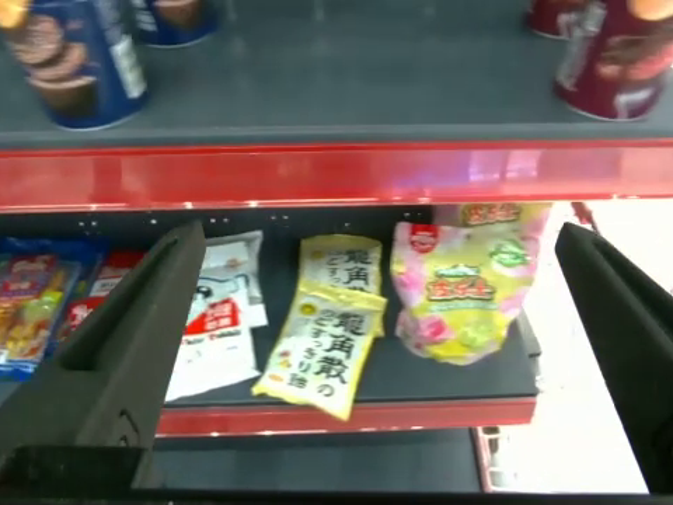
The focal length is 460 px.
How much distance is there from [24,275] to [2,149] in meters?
0.500

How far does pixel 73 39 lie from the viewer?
26.0 cm

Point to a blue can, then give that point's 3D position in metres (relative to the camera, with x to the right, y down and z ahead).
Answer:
[73, 56], at (-0.150, -0.112, 0.266)

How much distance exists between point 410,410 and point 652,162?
1.400 ft

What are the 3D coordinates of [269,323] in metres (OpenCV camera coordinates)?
(-0.098, 0.103, 0.671)

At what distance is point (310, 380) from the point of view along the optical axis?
59.6cm

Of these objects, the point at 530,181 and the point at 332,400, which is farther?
the point at 332,400

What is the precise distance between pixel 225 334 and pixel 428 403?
28.7 centimetres

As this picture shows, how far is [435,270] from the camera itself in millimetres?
554

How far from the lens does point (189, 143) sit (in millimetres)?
292

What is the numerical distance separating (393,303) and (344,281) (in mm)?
81

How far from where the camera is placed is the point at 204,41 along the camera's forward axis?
387mm

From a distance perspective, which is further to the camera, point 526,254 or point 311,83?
point 526,254

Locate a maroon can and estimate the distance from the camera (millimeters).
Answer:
[619,51], 273 millimeters

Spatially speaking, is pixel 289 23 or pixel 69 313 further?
pixel 69 313

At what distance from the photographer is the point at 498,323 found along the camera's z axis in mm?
586

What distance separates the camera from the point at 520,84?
0.331 metres

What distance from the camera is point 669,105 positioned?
0.299m

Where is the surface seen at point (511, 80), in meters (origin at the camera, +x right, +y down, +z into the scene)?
(0.126, -0.125, 0.335)
